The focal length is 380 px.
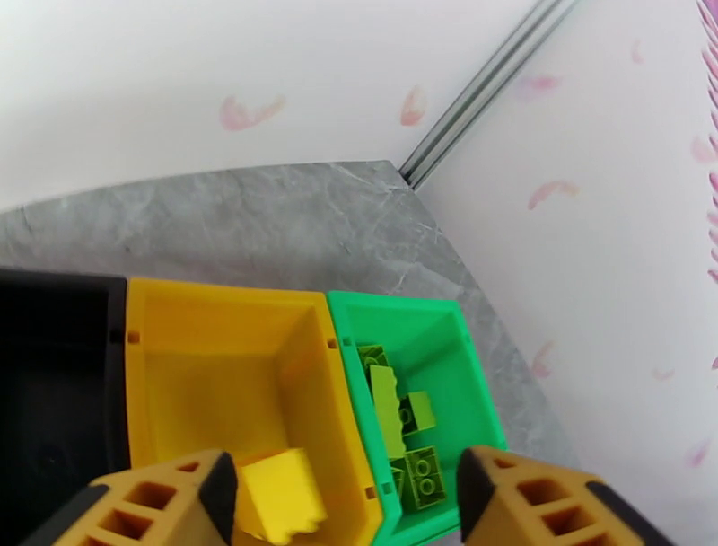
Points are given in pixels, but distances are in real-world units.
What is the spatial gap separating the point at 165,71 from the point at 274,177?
18.1 cm

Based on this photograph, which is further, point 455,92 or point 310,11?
point 455,92

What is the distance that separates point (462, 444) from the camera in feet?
0.862

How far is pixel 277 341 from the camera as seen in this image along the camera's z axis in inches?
10.06

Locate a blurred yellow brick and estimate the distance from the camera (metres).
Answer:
[275, 498], 0.154 metres

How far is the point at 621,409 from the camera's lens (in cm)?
40.2

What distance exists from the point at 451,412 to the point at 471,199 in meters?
0.340

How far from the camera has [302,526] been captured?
15.3 cm

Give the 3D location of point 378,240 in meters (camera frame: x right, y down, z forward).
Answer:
(0.033, -0.045, 0.416)

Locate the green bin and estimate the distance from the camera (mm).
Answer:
(395, 311), 262 mm

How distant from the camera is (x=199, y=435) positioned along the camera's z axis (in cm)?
21.7

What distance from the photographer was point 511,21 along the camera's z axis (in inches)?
13.89

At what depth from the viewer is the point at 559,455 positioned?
1.246ft

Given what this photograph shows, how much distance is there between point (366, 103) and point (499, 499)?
40.7 centimetres

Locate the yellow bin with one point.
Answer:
[224, 296]

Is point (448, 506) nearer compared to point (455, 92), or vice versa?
point (448, 506)

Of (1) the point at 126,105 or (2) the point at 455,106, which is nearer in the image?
(1) the point at 126,105

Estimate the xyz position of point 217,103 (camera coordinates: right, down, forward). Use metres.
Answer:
(-0.111, -0.151, 0.282)

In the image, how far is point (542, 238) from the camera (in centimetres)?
45.5

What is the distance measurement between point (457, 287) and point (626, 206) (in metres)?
0.250
